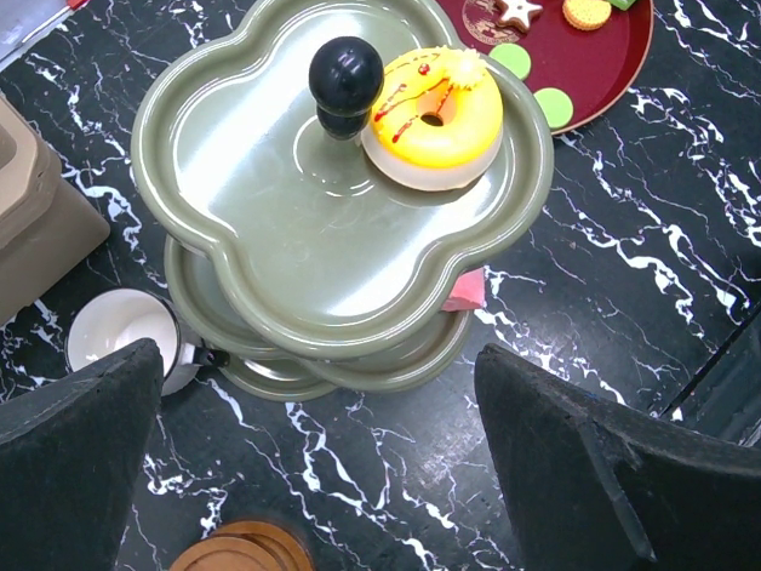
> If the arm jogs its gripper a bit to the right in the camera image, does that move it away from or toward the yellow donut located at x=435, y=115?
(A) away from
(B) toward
(B)
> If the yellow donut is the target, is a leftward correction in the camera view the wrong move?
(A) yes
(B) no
(A)
